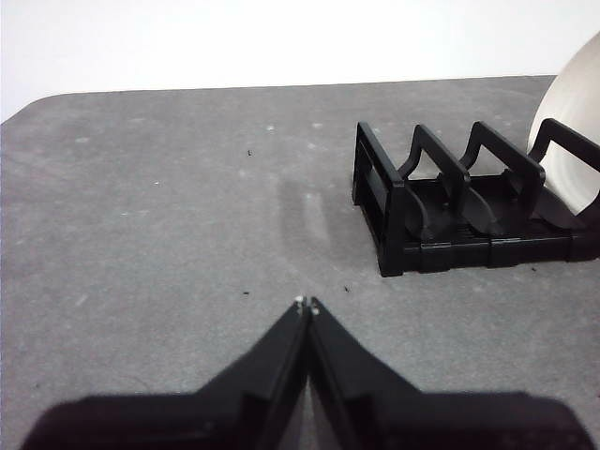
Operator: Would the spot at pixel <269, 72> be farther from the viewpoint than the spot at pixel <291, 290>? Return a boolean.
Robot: True
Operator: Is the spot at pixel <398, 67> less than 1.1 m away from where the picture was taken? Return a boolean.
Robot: True
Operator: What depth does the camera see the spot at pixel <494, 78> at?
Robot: 0.759 m.
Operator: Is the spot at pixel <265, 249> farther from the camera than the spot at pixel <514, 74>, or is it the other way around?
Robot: The spot at pixel <514, 74>.
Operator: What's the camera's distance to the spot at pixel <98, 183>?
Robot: 0.440 m.
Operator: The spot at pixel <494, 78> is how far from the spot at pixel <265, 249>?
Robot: 0.620 m.
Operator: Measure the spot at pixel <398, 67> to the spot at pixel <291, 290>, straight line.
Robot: 0.578 m.
